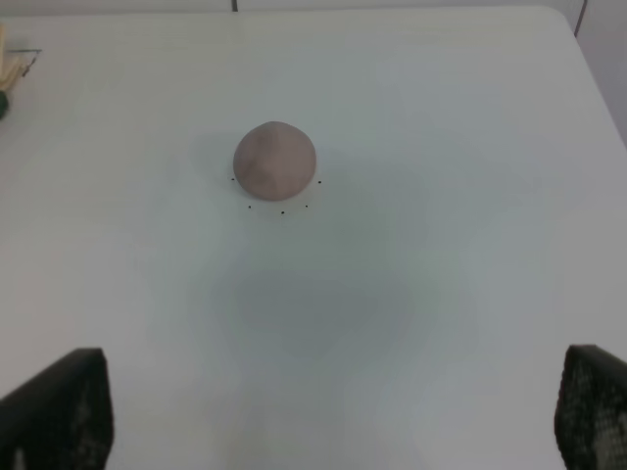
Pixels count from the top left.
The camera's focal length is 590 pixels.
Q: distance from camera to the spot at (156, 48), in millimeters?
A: 626 millimeters.
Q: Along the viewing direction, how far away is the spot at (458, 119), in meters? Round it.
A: 0.52 meters.
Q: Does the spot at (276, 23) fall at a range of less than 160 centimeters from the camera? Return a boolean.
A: True
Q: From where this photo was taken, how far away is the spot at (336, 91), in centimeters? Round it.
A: 56 centimeters.
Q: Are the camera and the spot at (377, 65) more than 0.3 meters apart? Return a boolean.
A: True
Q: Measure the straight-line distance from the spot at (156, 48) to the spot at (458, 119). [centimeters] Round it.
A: 33 centimeters.
